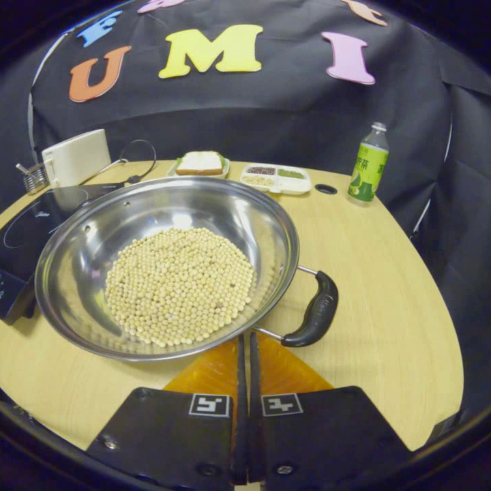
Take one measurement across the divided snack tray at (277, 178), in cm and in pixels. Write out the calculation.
True size ≈ 16.2 cm
Edges: (241, 175), (311, 182)
Apparent size = √((311 - 241)² + (182 - 175)²) = 70 px
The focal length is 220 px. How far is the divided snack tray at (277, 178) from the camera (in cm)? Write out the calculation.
Depth = focal length · true size / apparent size = 220 · 16.2 / 70 = 50.9 cm
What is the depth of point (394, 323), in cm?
20.3
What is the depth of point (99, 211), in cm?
24.3
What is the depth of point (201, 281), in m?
0.223
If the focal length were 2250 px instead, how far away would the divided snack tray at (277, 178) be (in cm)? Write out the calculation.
Depth = focal length · true size / apparent size = 2250 · 16.2 / 70 = 520.7 cm
